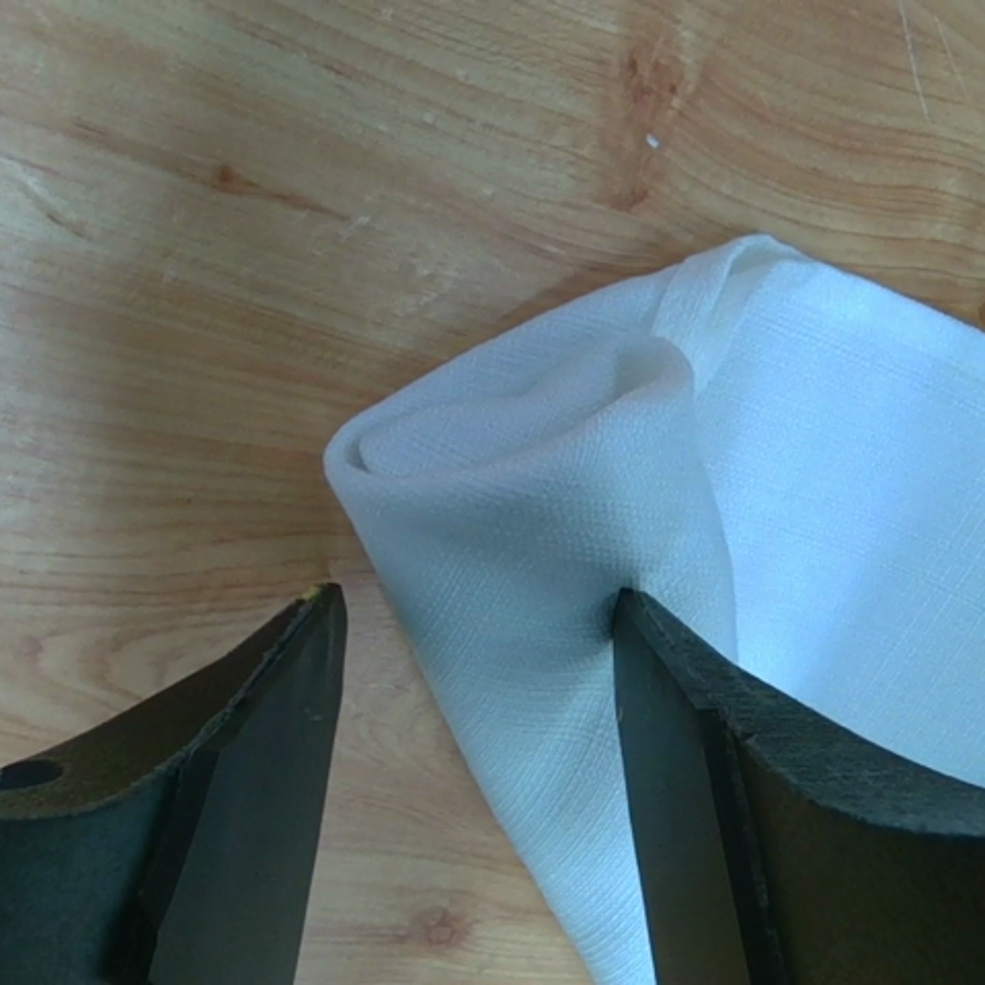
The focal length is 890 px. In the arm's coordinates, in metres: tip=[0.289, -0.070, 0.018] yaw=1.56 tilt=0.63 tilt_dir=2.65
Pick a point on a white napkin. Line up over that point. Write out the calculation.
White napkin: at (959, 538)
Spot straight below the gripper: (477, 609)
Error right in the image ≈ 0.112 m
Error up in the image ≈ -0.002 m
Image right, in the arm's axes = (cos(yaw), sin(yaw)) = (cos(1.56), sin(1.56)) = (0.011, 1.000)
Image up, in the arm's axes = (-sin(yaw), cos(yaw)) = (-1.000, 0.011)
Move = error right × image right + error up × image up = 0.112 × (0.011, 1.000) + (-0.002) × (-1.000, 0.011) = (0.003, 0.112) m
Target = tip + move = (0.289, -0.070) + (0.003, 0.112) = (0.292, 0.042) m
Length of the move = √(0.003² + 0.112²) = 0.112 m
Lined up to begin with (within 0.02 m)? 0.112 ≥ 0.02, so no
